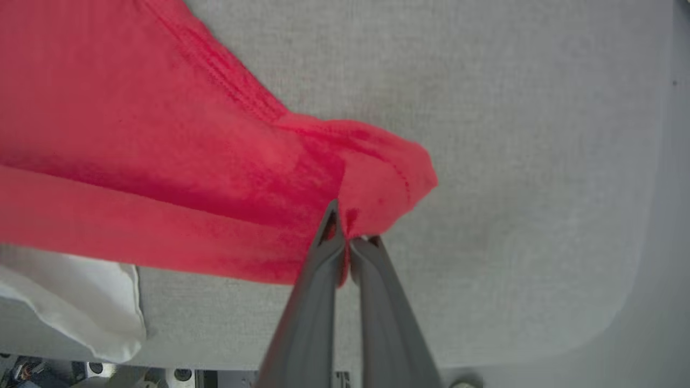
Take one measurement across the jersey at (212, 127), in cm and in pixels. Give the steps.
Real size: about 13.6 cm
Edge pixels: (193, 272), (224, 47)
Apparent size = sqrt((224 - 193)^2 + (272 - 47)^2) = 227 px
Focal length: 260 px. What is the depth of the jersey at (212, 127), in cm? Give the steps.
Distance from the camera = focal length * real size / apparent size = 260 * 13.6 / 227 = 15.6 cm
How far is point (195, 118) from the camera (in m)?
0.15
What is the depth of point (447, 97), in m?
0.16
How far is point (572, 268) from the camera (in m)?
0.17
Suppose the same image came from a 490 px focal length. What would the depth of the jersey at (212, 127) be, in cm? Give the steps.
Distance from the camera = focal length * real size / apparent size = 490 * 13.6 / 227 = 29.4 cm
